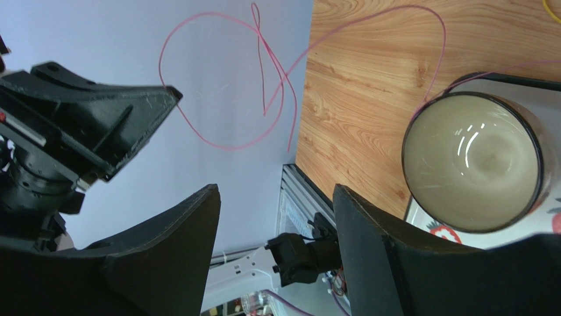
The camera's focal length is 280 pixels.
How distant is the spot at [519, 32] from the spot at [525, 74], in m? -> I'd say 0.041 m.
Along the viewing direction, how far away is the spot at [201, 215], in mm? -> 112 mm.
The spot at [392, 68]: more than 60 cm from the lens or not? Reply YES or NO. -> NO
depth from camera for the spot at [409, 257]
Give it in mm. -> I'd say 60 mm.
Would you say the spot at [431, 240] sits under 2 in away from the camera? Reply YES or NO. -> NO
